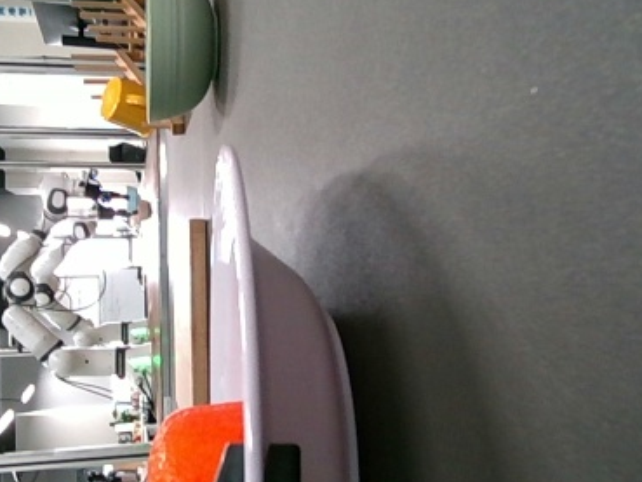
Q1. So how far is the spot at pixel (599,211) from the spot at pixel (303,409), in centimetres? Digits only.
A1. 8.5

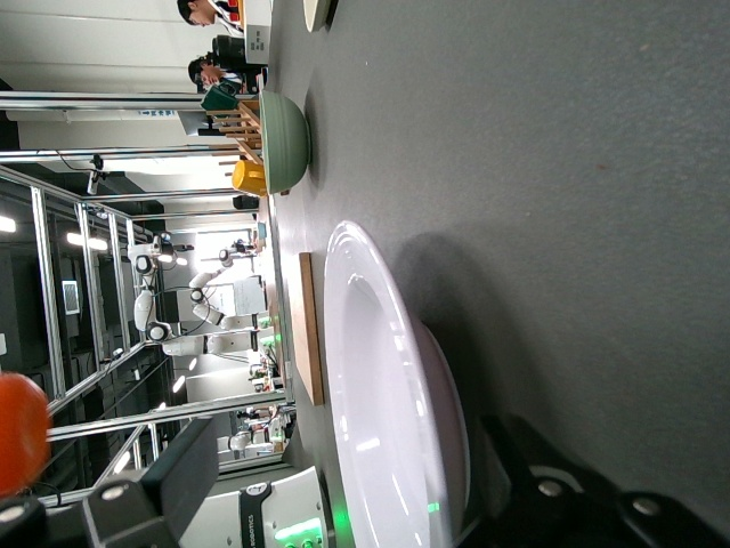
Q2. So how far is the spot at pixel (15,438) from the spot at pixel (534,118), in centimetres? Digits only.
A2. 21.6

